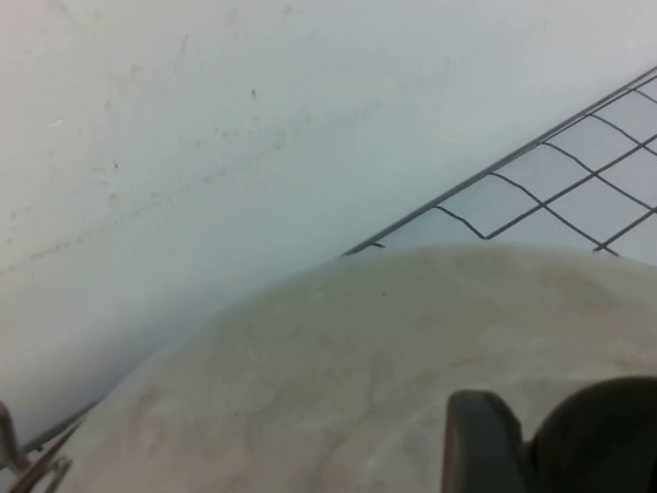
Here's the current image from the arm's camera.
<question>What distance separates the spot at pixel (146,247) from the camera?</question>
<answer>36.8 centimeters</answer>
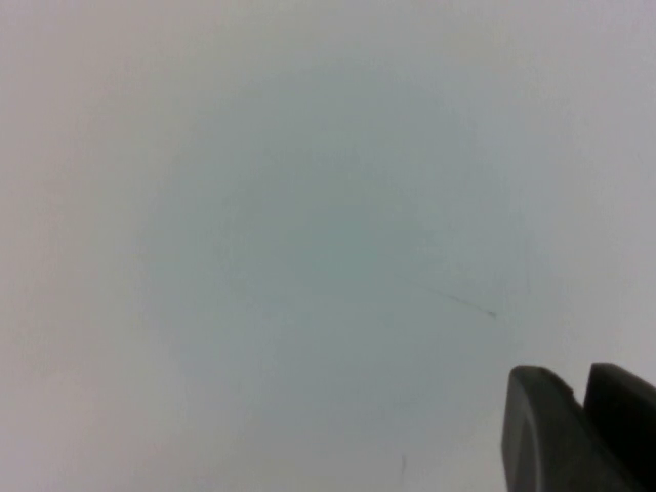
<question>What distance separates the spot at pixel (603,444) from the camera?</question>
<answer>8.2 centimeters</answer>
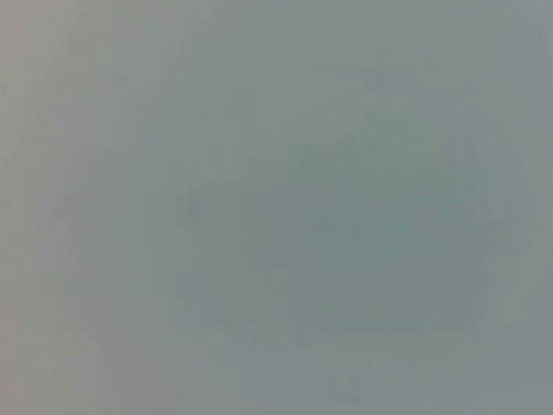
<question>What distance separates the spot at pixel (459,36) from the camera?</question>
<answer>65.2 centimeters</answer>
